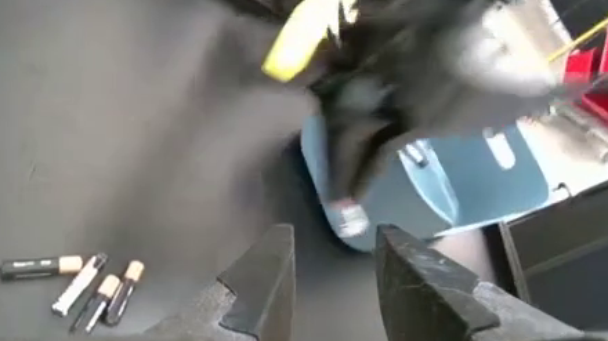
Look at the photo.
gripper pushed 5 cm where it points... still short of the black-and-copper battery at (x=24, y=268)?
Yes.

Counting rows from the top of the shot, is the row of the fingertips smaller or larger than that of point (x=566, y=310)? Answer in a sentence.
The row number is smaller for the fingertips.

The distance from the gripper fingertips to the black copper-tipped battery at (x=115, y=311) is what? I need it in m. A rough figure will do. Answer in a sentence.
The distance separating the black copper-tipped battery at (x=115, y=311) from the fingertips is 0.22 m.

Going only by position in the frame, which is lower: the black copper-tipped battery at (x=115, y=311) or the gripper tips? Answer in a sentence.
The black copper-tipped battery at (x=115, y=311) is lower in the frame.

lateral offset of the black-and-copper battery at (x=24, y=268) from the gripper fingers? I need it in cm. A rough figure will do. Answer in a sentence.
The side-to-side move that centers the gripper on the black-and-copper battery at (x=24, y=268) is 17 cm left.

